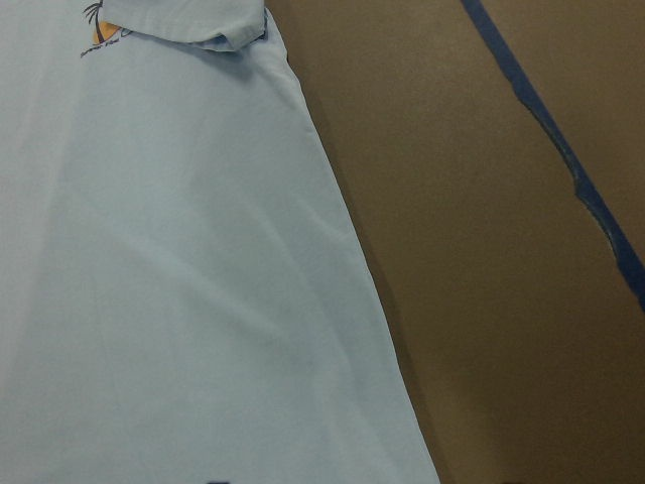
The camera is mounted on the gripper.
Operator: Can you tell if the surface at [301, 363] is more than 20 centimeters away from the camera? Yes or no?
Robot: yes
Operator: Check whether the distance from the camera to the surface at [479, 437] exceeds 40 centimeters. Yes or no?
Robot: no
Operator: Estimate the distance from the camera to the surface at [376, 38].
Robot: 31.3 centimeters
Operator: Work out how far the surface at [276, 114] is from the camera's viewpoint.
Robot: 32.3 centimeters
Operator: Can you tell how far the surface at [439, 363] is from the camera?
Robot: 24.2 centimeters
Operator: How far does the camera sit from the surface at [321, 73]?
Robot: 32.1 centimeters
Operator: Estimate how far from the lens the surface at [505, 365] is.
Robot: 23.1 centimeters
